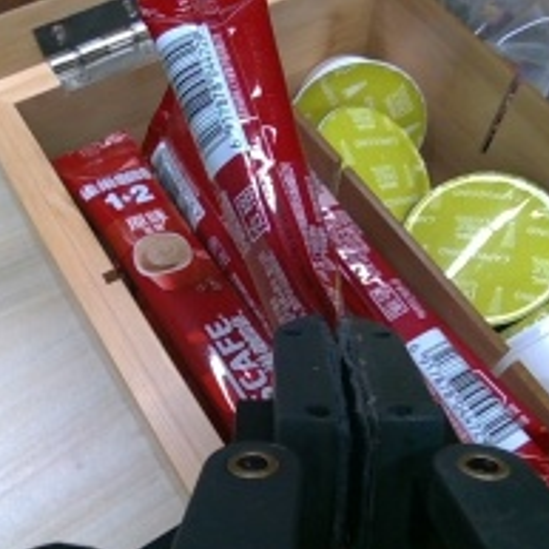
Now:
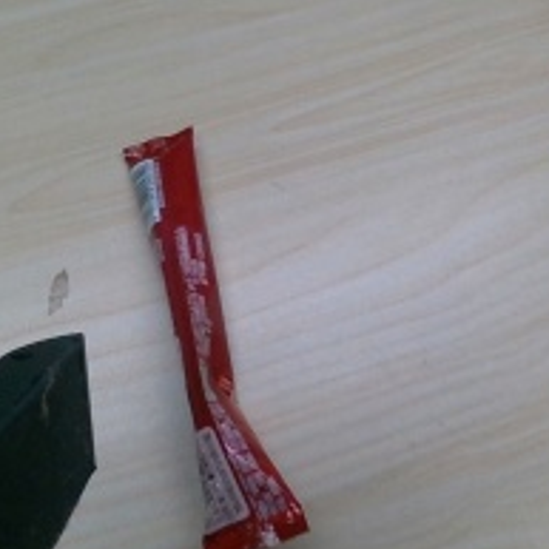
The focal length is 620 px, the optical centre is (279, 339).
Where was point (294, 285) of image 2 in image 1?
out of view
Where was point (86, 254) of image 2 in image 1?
out of view
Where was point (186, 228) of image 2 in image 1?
out of view
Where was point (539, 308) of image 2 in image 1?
out of view
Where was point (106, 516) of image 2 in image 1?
out of view
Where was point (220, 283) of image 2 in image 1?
out of view
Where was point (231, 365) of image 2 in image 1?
out of view
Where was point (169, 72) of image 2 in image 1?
out of view
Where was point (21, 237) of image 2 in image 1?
out of view
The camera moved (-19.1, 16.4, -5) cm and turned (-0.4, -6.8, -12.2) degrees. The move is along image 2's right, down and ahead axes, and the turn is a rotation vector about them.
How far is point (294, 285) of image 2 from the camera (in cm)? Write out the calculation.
Match in image 1: out of view, so can't triangulate
Depth ≈ 20.7 cm
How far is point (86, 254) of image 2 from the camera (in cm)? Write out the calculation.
Match in image 1: out of view, so can't triangulate
Depth ≈ 21.0 cm
